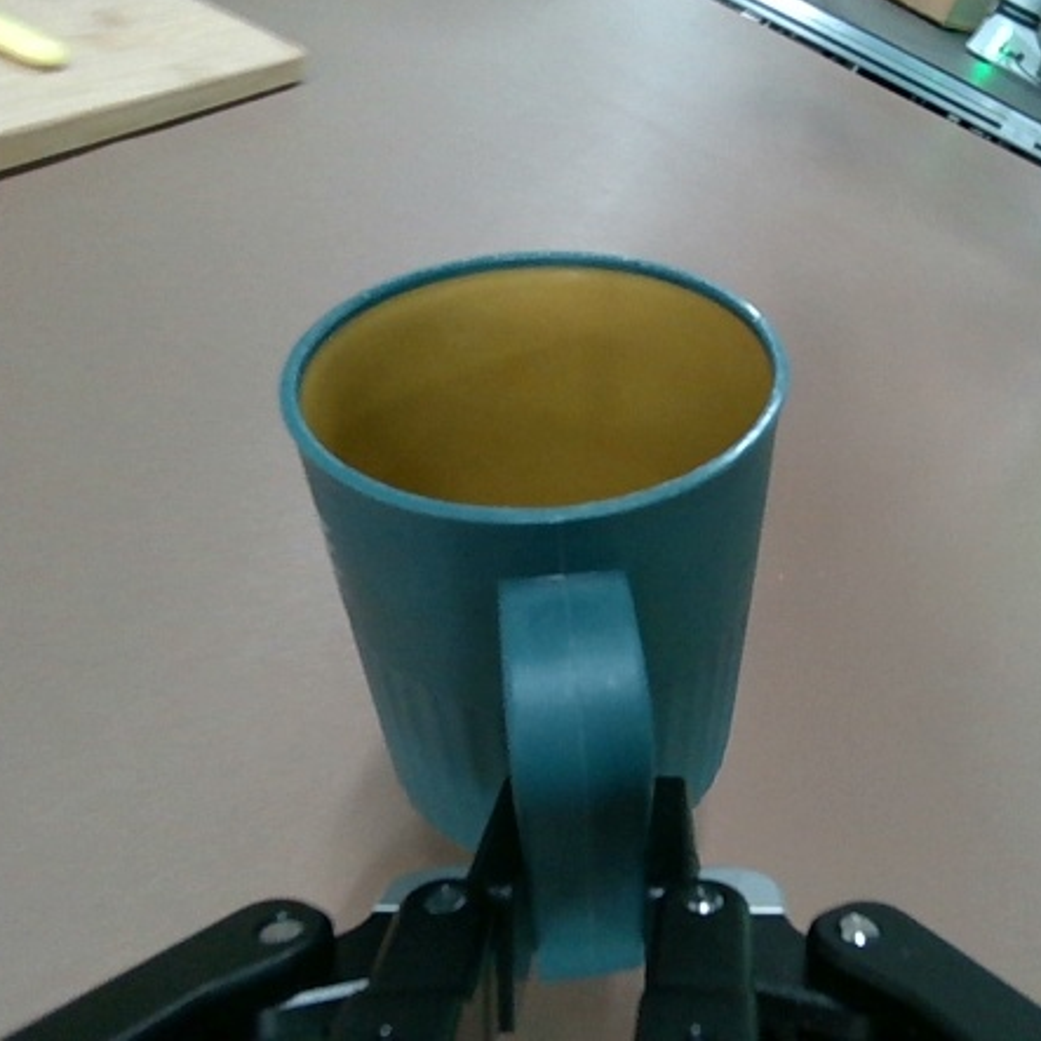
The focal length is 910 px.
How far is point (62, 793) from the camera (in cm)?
19.2
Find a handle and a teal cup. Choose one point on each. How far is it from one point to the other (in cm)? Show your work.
Handle: at (579, 713), depth: about 11.1 cm
Teal cup: at (532, 431), depth: about 18.4 cm
Difference in the image plane: about 4.2 cm
Depth difference = 18.4 - 11.1 = 7.3 cm
Distance = sqrt(difference in the image plane^2 + depth difference^2) = sqrt(4.2^2 + 7.3^2) = 8.4 cm
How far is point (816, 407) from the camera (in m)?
0.469
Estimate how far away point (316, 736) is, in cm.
22.4
